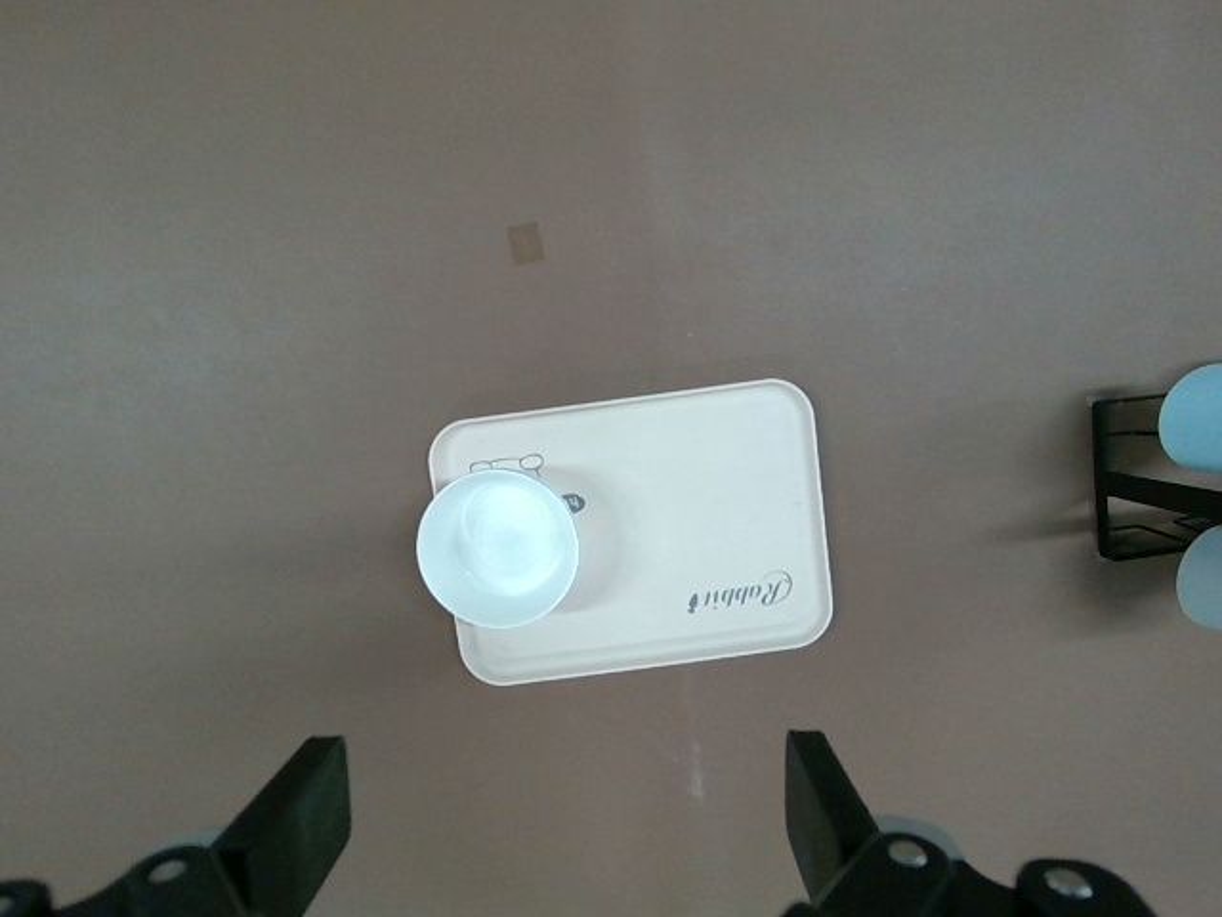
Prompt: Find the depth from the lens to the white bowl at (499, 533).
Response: About 0.581 m from the camera.

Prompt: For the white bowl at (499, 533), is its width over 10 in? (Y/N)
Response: N.

